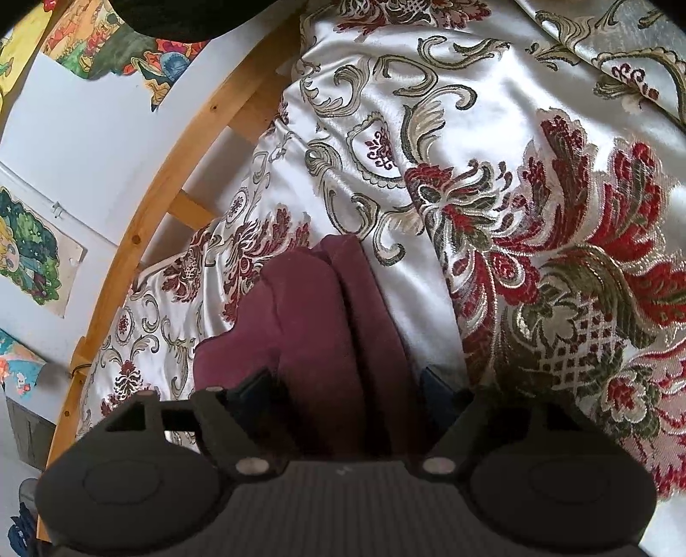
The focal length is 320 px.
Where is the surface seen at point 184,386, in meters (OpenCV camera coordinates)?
(-0.225, 0.117, 0.389)

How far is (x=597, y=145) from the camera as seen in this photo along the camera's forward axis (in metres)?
0.078

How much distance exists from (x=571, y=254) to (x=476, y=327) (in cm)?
5.5

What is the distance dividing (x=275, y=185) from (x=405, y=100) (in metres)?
0.185

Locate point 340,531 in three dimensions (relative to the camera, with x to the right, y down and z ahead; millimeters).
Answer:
(-1, 37, 42)

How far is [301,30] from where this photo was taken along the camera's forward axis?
29.3 centimetres

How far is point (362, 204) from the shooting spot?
234 mm

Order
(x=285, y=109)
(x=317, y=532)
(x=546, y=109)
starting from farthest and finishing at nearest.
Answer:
(x=285, y=109)
(x=546, y=109)
(x=317, y=532)

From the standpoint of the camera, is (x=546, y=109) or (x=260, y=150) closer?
(x=546, y=109)

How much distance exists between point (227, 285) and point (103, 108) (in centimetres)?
46.3

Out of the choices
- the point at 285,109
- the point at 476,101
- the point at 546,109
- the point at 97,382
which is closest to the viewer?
the point at 546,109

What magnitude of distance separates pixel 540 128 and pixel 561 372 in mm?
102

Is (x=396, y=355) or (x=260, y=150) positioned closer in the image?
(x=396, y=355)

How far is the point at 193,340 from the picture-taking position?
42.2cm

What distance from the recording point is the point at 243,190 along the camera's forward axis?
0.433 meters

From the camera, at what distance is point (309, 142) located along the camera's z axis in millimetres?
293

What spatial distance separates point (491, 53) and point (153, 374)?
581 mm

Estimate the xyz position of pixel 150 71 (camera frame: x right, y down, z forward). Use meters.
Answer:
(-0.348, -0.404, 0.374)

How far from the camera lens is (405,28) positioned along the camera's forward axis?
175 mm

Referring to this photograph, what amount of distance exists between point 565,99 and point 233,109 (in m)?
0.470

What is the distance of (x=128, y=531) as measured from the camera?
0.035 metres

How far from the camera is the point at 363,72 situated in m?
0.226

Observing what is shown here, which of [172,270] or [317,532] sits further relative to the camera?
[172,270]
